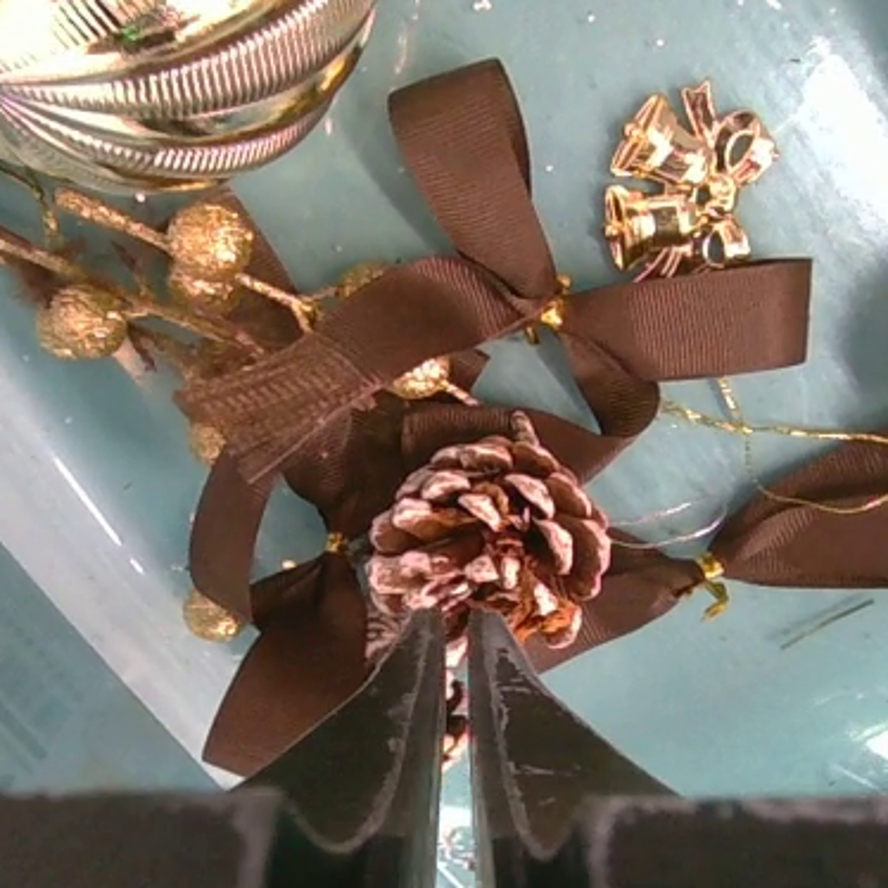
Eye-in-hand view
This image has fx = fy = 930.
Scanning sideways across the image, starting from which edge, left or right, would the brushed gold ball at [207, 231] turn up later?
right
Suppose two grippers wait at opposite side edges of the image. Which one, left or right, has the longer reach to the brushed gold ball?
right
